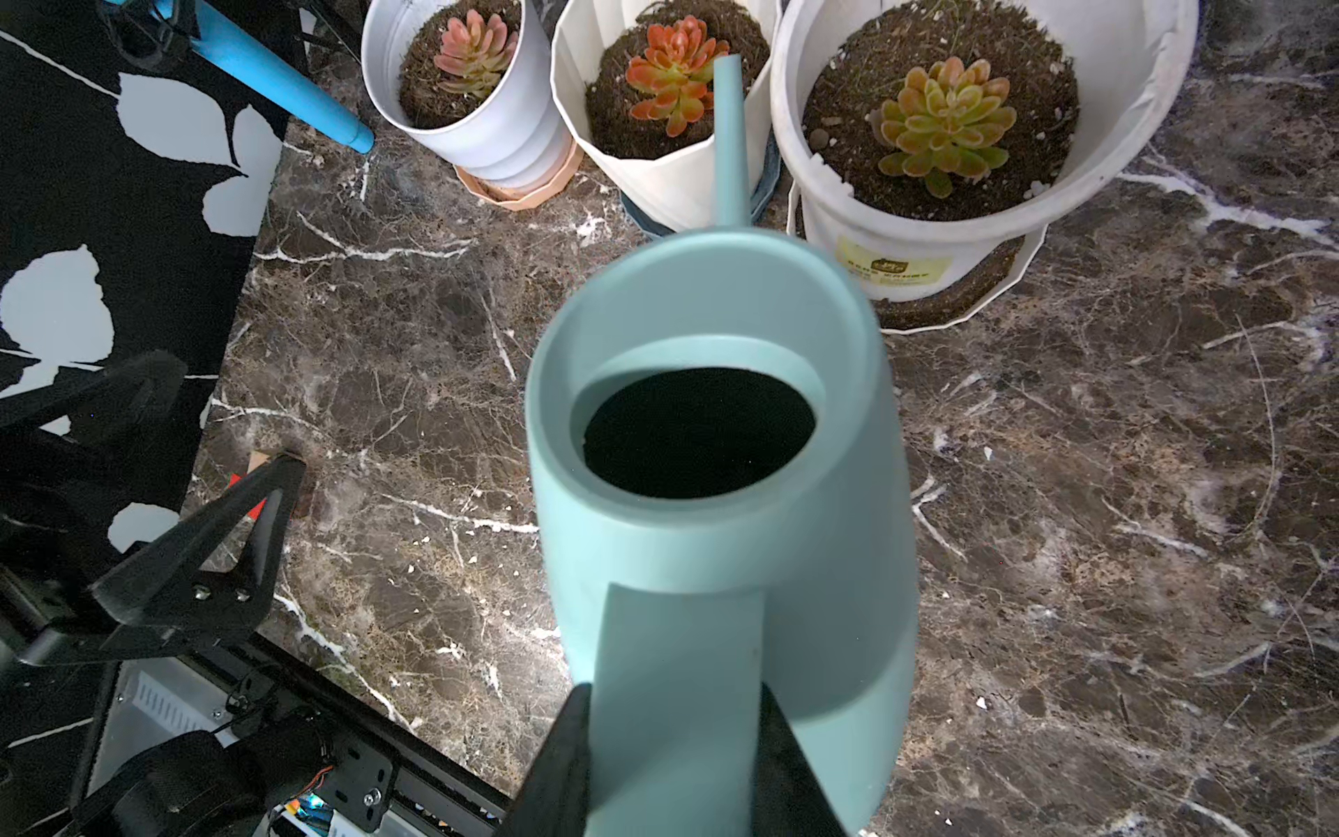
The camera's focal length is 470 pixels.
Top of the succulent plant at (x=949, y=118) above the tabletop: 0.120m
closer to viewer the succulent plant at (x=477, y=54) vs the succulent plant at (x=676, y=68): the succulent plant at (x=676, y=68)
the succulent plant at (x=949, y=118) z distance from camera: 0.235m
